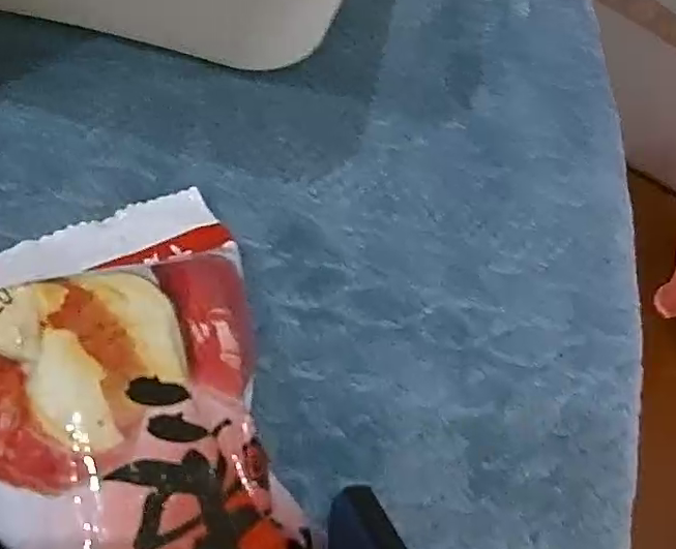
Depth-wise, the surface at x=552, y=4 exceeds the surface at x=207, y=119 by 5.7 cm.
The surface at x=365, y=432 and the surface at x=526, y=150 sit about 9.9 cm from each other.
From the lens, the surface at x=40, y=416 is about 8.7 cm away.
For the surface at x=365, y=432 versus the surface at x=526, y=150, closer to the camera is the surface at x=365, y=432.
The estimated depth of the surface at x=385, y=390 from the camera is 14.8 cm.
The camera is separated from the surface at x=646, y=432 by 97.6 cm.
